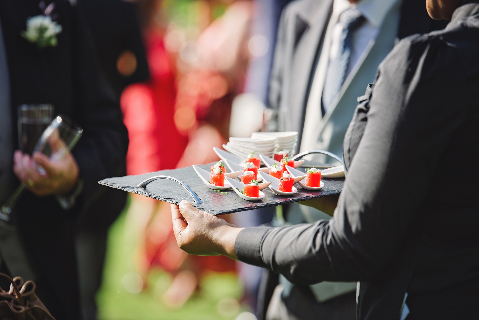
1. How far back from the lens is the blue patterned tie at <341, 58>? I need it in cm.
145.1 cm
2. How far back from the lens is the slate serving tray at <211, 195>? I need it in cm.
99.1 cm
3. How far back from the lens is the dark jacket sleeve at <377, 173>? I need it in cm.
84.8 cm
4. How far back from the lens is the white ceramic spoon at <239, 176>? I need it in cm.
107.0 cm
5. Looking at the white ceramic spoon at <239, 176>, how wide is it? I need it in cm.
4.3 cm
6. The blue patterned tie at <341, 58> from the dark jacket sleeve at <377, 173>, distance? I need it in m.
0.661 m
